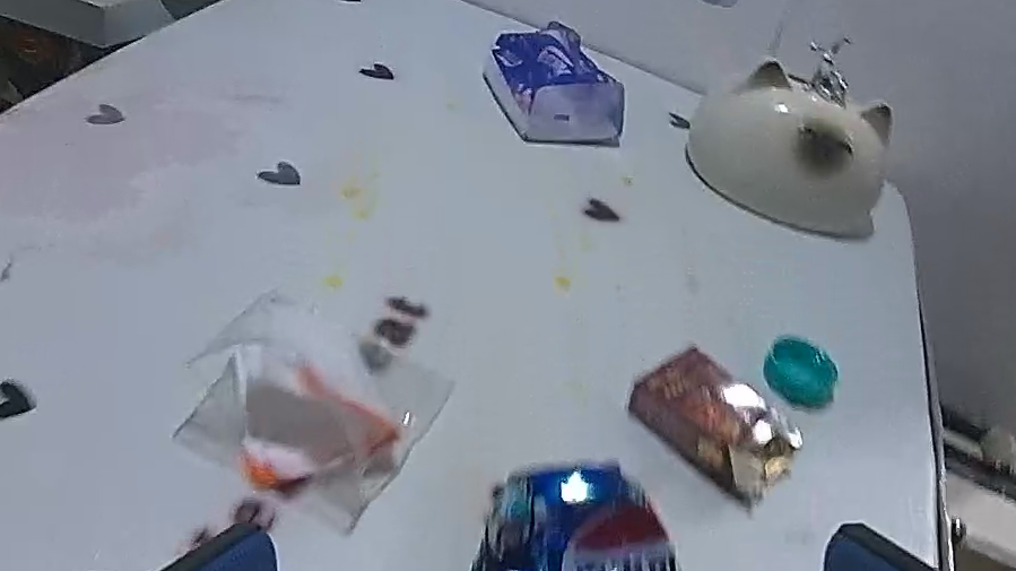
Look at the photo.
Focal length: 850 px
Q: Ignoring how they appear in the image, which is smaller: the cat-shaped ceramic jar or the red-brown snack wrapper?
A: The red-brown snack wrapper
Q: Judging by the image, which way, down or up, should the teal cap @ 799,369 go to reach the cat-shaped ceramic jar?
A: Up
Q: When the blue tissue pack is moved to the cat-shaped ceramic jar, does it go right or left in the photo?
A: Right
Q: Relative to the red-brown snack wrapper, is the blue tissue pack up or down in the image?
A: Up
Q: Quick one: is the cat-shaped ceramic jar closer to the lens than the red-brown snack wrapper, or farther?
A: Farther
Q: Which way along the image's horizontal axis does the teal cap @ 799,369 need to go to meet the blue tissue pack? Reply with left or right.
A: Left
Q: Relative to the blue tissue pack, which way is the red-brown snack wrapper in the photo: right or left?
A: Right
